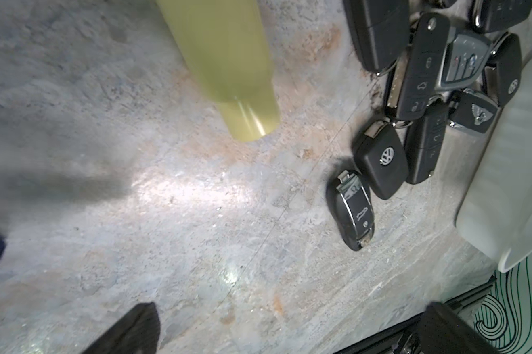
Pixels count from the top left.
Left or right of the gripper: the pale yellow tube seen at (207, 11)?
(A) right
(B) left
B
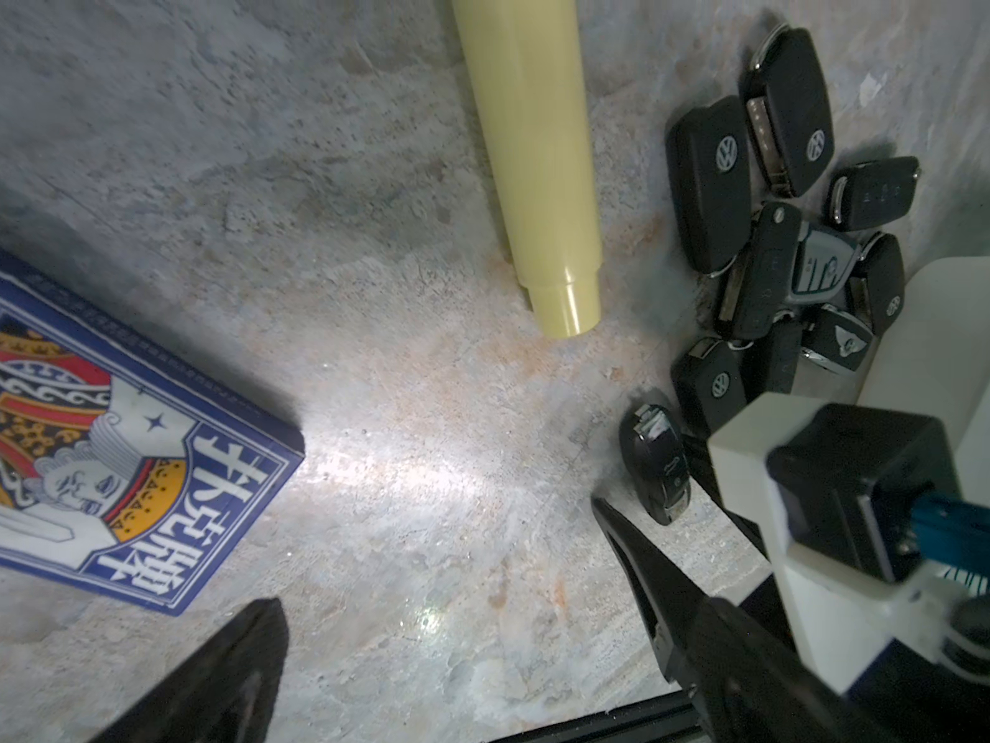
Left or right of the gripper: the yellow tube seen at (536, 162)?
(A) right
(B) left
A
